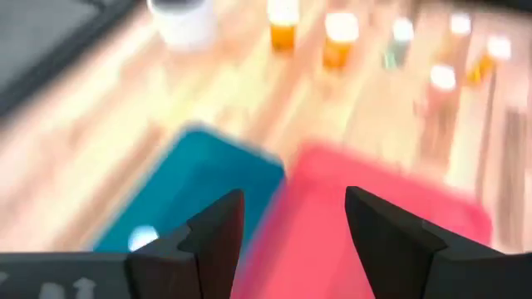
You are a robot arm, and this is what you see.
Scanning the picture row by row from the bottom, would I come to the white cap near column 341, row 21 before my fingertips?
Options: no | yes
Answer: no
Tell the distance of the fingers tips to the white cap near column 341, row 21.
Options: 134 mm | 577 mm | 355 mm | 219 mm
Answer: 355 mm
